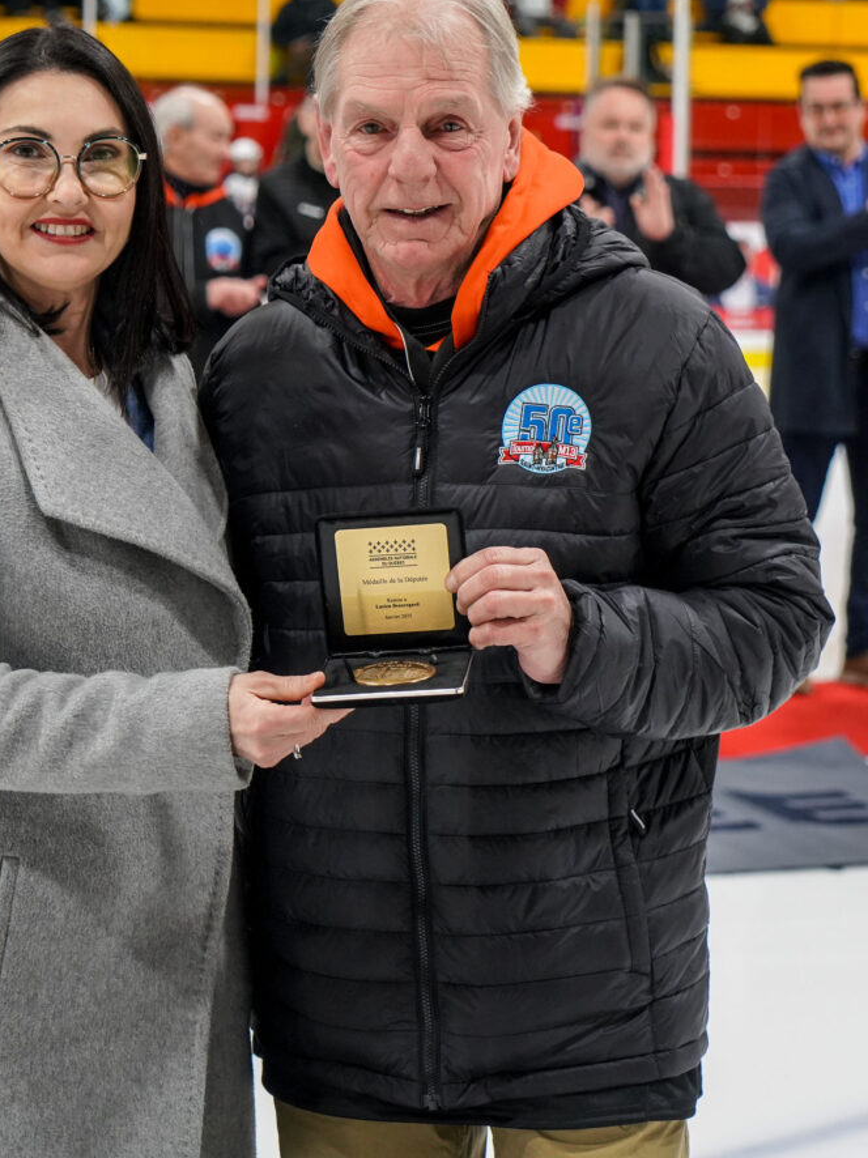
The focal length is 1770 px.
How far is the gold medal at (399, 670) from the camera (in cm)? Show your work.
Opposite edges: (352, 675), (437, 669)
Physical size ≈ 6.6 cm
Size in pixels = √((437 - 352)² + (675 - 669)²) = 85 px
Distance from the camera = focal length × physical size / size in pixels = 1770 × 6.6 / 85 = 137.4 cm
